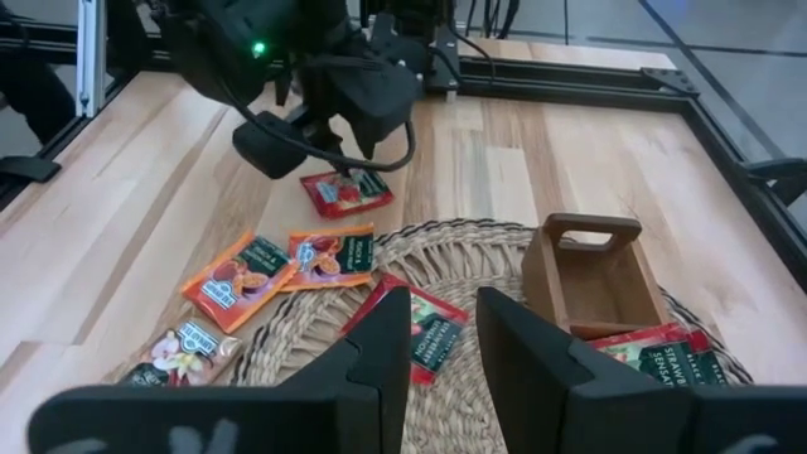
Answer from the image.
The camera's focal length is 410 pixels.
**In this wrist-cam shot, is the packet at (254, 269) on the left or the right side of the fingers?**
left

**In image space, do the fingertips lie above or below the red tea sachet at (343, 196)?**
below

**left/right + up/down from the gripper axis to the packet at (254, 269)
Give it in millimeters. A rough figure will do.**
left 135 millimeters; down 93 millimeters

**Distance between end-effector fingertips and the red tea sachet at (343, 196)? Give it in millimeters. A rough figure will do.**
approximately 297 millimeters

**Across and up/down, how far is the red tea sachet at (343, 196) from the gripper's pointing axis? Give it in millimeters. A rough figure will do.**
left 70 millimeters; down 53 millimeters

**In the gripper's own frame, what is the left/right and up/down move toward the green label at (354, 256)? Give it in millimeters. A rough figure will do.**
left 53 millimeters; down 87 millimeters

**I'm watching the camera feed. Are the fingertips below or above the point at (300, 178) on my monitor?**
below

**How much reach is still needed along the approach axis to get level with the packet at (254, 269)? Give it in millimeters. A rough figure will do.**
approximately 206 millimeters

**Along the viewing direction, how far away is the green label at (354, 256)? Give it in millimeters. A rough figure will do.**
approximately 344 millimeters

